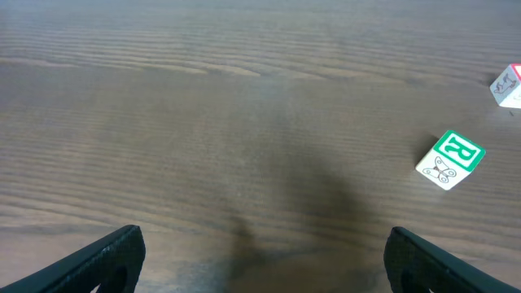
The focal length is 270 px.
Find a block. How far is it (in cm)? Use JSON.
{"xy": [451, 159], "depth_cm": 19.5}
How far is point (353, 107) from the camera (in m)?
0.268
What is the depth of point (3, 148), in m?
0.248
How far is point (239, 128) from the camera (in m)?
0.256
